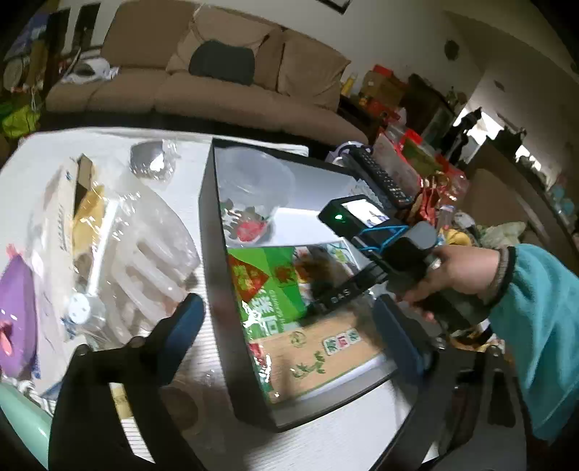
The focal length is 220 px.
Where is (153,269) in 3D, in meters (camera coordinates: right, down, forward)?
(-0.115, 0.029, 0.168)

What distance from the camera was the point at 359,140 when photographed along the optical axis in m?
1.27

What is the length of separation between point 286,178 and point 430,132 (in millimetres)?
2810

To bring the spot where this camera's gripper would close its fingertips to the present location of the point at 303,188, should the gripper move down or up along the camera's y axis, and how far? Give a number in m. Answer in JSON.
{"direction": "up", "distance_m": 0.120}

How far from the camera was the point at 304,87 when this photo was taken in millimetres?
1298

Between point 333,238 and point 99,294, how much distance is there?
1.287 feet

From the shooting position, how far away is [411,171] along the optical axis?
0.41 metres

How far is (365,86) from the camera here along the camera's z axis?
1678 mm

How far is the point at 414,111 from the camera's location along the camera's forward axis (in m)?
1.87

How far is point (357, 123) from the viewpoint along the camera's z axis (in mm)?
1409

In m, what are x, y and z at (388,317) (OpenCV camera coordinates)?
(0.047, 0.039, 0.094)

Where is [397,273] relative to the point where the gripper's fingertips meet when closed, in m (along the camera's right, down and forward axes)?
(0.101, 0.000, 0.056)

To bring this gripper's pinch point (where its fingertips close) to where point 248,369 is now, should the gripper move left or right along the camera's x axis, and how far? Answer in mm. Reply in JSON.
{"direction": "left", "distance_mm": 25}

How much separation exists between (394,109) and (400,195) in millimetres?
2027

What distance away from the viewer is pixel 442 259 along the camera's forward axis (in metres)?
0.16

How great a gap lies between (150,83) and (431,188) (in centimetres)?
113.5

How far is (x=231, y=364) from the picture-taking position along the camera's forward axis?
16.5 cm

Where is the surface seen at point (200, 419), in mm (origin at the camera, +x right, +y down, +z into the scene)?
(-87, 183, 155)

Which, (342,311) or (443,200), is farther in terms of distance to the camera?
(443,200)

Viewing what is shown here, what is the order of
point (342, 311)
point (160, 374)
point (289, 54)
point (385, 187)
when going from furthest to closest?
1. point (289, 54)
2. point (385, 187)
3. point (342, 311)
4. point (160, 374)

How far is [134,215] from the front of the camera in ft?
0.59

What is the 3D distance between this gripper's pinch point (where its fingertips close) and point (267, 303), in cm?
15.3

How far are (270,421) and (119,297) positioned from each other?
15.1cm

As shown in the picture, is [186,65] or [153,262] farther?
[186,65]

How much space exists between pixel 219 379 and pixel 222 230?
0.16 meters

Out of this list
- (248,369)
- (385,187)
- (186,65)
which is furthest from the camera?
(186,65)
